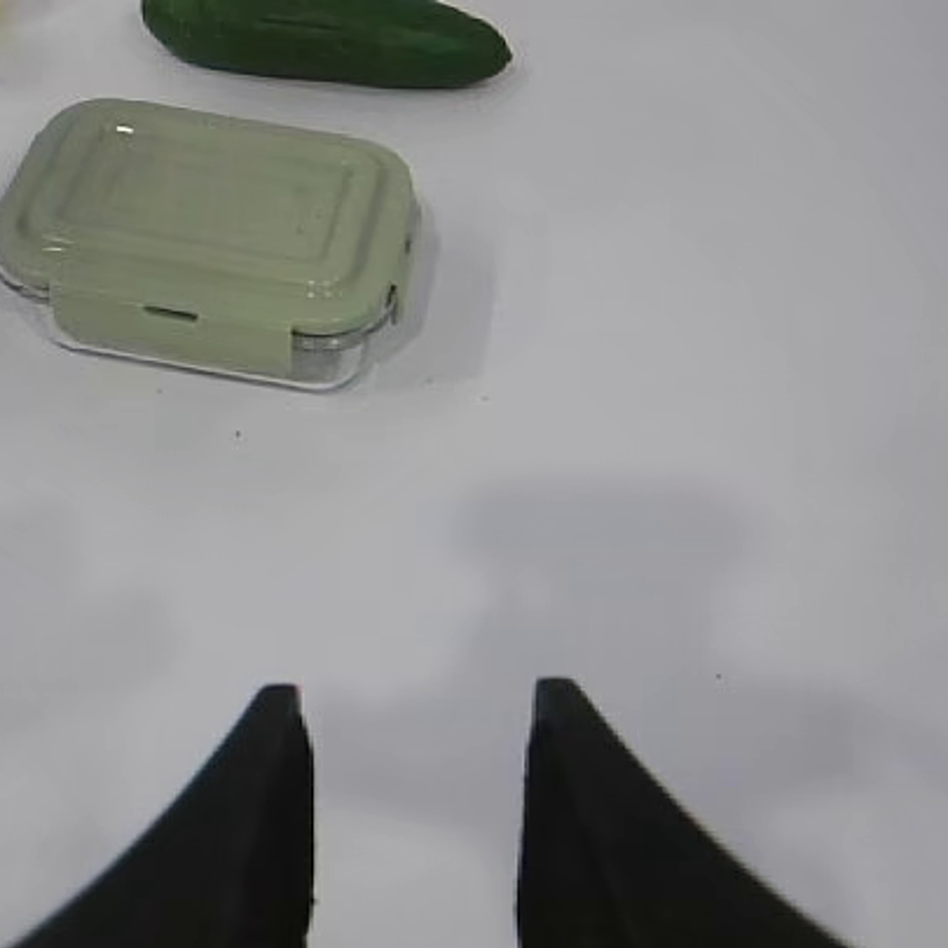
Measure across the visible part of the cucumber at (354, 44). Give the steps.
Actual span ≈ 16.3 cm
Opposite edges: (162, 44), (504, 44)
Span in the image = 504 - 162 = 342 px
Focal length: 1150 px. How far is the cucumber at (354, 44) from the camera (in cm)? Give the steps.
Depth = focal length · actual span / span in the image = 1150 · 16.3 / 342 = 54.8 cm
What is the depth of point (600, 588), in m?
0.404
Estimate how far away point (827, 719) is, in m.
0.380
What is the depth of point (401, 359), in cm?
46.2
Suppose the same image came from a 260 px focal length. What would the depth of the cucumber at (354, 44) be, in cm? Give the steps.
Depth = focal length · actual span / span in the image = 260 · 16.3 / 342 = 12.4 cm
